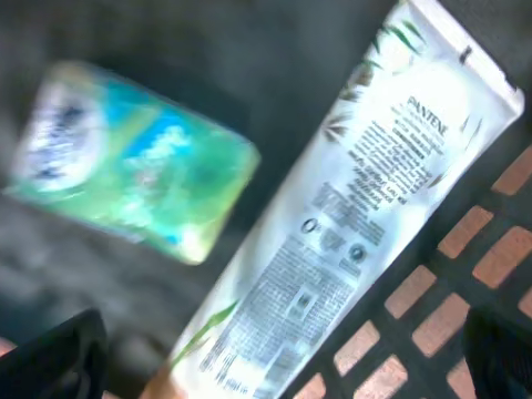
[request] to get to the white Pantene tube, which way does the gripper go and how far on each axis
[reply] 0.062 meters to the right, 0.041 meters up, 0.089 meters forward
